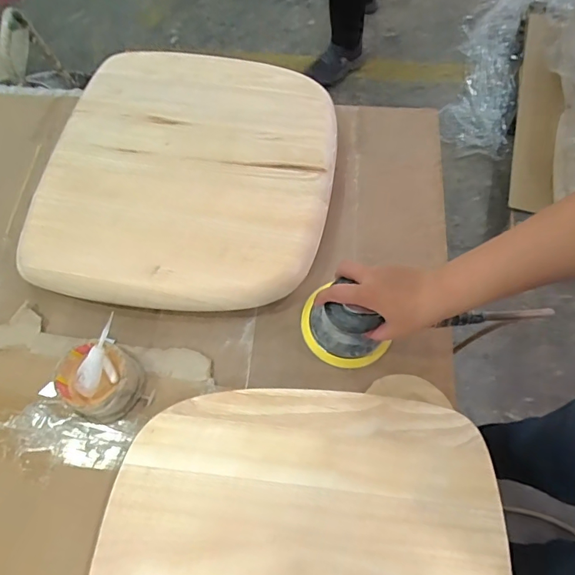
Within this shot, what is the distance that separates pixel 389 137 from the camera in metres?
0.695

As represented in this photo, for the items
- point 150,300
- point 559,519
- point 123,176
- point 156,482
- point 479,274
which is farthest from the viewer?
point 559,519

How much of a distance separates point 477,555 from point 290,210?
1.443 ft

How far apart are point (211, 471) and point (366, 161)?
0.492 metres

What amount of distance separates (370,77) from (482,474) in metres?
1.510

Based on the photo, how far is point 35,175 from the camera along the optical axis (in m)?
0.714

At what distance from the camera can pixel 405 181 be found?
0.668 m

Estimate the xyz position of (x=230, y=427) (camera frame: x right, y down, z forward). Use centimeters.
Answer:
(-6.4, 15.8, 49.9)

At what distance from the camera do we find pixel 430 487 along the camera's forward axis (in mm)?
471

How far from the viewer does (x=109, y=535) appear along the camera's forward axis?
0.464 m

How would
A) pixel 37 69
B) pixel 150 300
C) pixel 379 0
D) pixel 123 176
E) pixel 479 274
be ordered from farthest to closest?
pixel 379 0, pixel 37 69, pixel 123 176, pixel 150 300, pixel 479 274

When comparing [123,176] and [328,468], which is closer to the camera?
[328,468]

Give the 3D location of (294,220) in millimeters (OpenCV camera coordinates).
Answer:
(9, -88, 584)

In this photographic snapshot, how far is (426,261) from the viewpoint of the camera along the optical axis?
60.1 cm

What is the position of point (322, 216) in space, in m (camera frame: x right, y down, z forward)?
(0.047, -0.096, 0.599)

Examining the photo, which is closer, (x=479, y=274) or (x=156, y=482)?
(x=479, y=274)

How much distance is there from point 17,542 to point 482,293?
0.567 metres

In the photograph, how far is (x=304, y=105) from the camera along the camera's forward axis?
0.659 m

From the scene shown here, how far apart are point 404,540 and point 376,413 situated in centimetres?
12.7

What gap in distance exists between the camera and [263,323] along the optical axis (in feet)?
1.917

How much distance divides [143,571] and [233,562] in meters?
0.091

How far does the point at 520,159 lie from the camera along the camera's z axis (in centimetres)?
130.1
